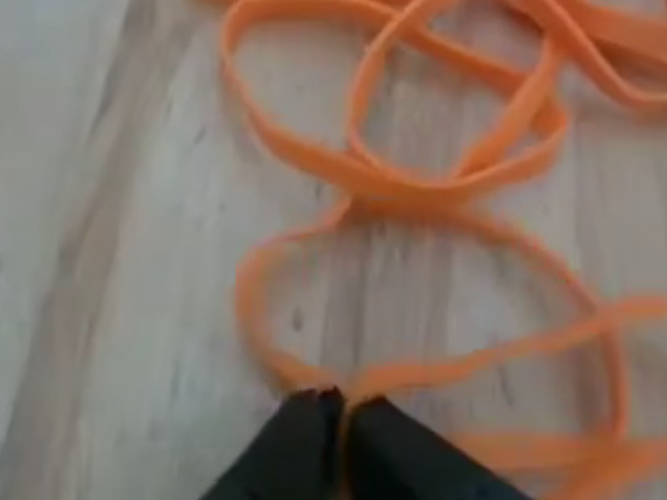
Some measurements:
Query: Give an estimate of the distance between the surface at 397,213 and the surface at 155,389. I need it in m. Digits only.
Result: 0.048
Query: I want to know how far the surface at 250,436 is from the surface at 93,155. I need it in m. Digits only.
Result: 0.052
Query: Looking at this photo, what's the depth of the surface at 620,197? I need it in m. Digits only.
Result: 0.121
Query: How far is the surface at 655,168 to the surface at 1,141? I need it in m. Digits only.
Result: 0.112
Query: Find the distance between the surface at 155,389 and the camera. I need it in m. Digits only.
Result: 0.095
